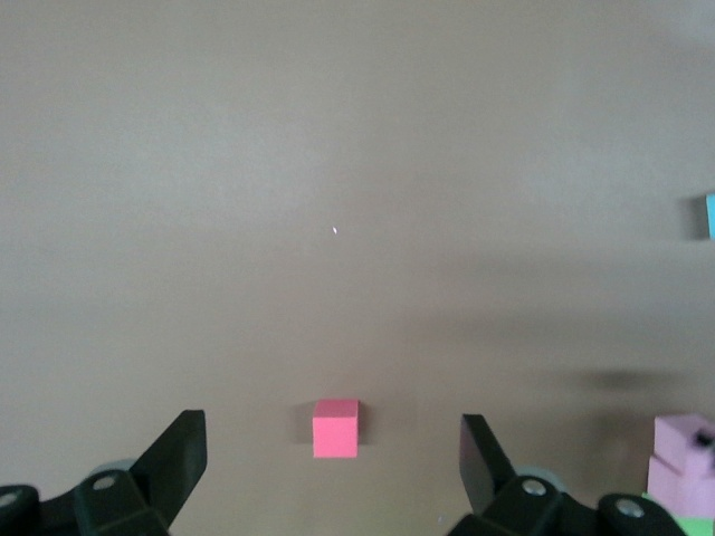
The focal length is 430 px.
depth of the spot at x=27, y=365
644 mm.
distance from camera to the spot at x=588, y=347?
634 mm.
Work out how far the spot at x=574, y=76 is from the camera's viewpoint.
578 mm.
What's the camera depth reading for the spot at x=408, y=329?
631 mm.
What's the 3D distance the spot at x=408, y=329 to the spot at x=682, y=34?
539 mm.
